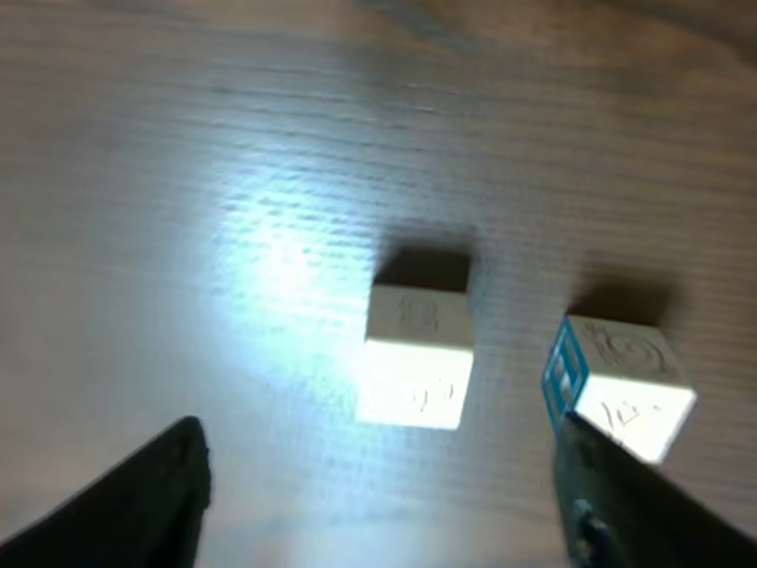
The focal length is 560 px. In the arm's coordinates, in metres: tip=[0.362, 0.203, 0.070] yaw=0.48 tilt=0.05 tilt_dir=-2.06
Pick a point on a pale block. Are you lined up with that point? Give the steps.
Pale block: pixel (419, 339)
Spot straight below the gripper: (383, 251)
Gap right in the image ≈ 0.010 m
Gap up in the image ≈ -0.014 m
Image right, in the arm's axes = (cos(yaw), sin(yaw)) = (cos(0.48), sin(0.48)) = (0.887, 0.462)
Image up, in the arm's axes = (-sin(yaw), cos(yaw)) = (-0.462, 0.887)
Move = gap right × image right + gap up × image up = 0.010 × (0.887, 0.462) + (-0.014) × (-0.462, 0.887) = (0.015, -0.008) m
New position = tip + move = (0.362, 0.203) + (0.015, -0.008) = (0.377, 0.195) m
Distance to move = √(0.015² + (-0.008)²) = 0.017 m
Lined up (within 0.02 m)? 0.017 < 0.02, so yes
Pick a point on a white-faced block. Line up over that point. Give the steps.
White-faced block: pixel (612, 373)
Spot straight below the gripper: (383, 251)
Gap right in the image ≈ 0.064 m
Gap up in the image ≈ -0.023 m
Image right, in the arm's axes = (cos(yaw), sin(yaw)) = (cos(0.48), sin(0.48)) = (0.887, 0.462)
Image up, in the arm's axes = (-sin(yaw), cos(yaw)) = (-0.462, 0.887)
Move = gap right × image right + gap up × image up = 0.064 × (0.887, 0.462) + (-0.023) × (-0.462, 0.887) = (0.067, 0.009) m
New position = tip + move = (0.362, 0.203) + (0.067, 0.009) = (0.429, 0.212) m
Distance to move = √(0.067² + 0.009²) = 0.068 m
Lined up before moving (within 0.02 m)? 0.068 ≥ 0.02, so no
